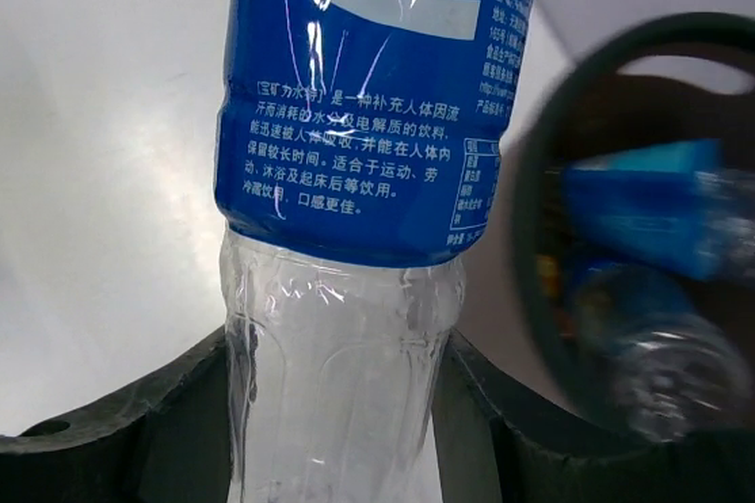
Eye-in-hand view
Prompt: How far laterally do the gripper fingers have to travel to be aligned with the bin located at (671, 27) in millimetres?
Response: Right by 135 millimetres

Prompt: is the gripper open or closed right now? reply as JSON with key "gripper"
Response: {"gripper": "closed"}

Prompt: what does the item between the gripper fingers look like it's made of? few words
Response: clear plastic

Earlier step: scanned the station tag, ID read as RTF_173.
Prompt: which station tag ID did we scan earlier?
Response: RTF_173

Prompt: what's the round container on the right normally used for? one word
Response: Trash

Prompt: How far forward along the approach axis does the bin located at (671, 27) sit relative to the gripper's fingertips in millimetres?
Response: Roughly 136 millimetres

